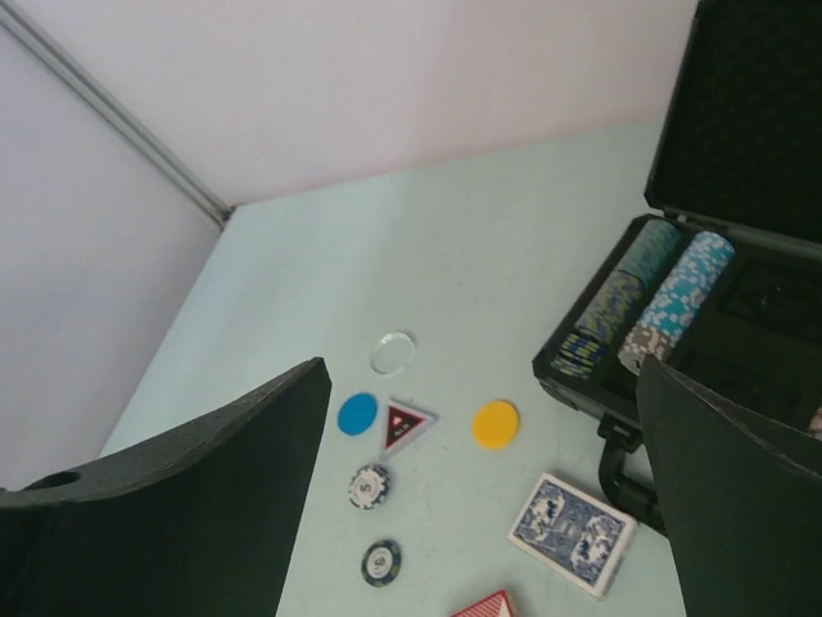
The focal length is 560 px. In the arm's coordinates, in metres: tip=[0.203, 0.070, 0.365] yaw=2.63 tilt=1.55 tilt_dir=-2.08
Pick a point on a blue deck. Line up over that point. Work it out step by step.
Blue deck: at (572, 532)
Going straight down, the gripper lands at: (670, 600)
Error right in the image: about -0.066 m
Error up in the image: about 0.052 m
Image right, in the arm's axes = (cos(yaw), sin(yaw)) = (cos(2.63), sin(2.63)) = (-0.872, 0.490)
Image up, in the arm's axes = (-sin(yaw), cos(yaw)) = (-0.490, -0.872)
Move = error right * image right + error up * image up = -0.066 * (-0.872, 0.490) + 0.052 * (-0.490, -0.872) = (0.032, -0.078) m
Target = tip + move = (0.203, 0.070) + (0.032, -0.078) = (0.235, -0.008) m
Length of the move = sqrt(0.032^2 + (-0.078)^2) = 0.084 m
Lined up before the move (within 0.02 m)? 0.084 >= 0.02, so no
